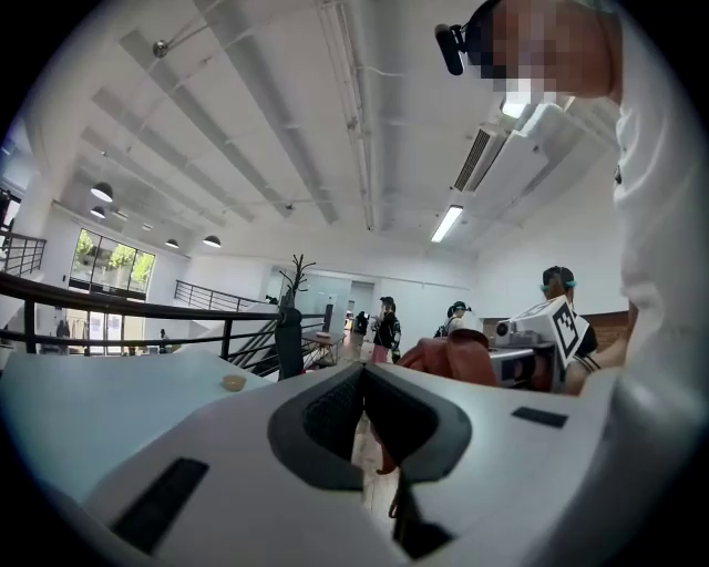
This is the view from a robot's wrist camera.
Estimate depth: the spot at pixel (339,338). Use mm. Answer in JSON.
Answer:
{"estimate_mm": 2808}
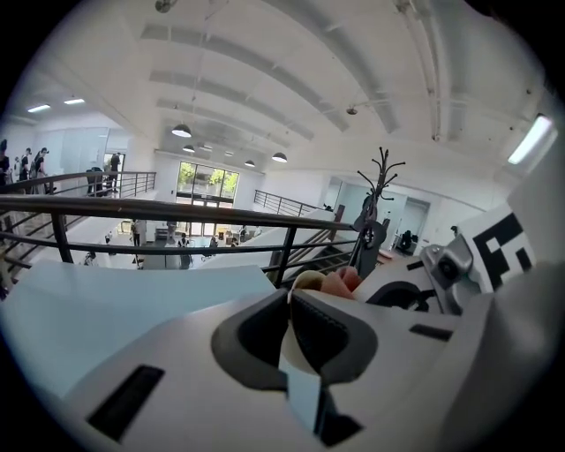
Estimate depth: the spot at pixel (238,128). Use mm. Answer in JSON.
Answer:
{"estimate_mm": 4277}
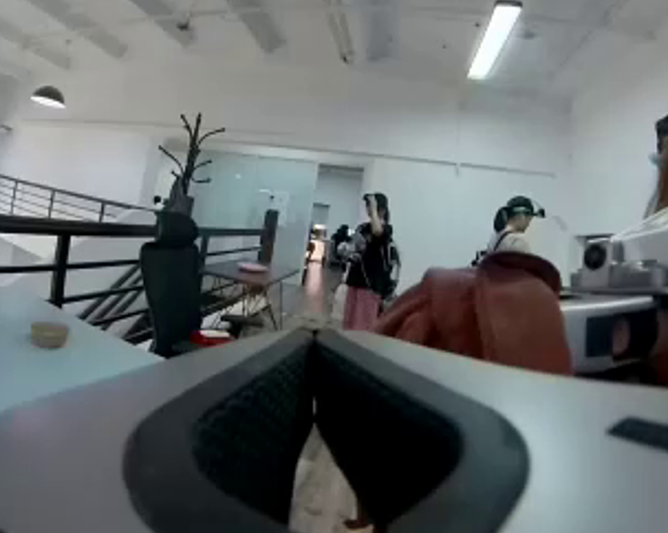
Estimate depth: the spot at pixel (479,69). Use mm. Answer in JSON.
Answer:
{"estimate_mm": 2662}
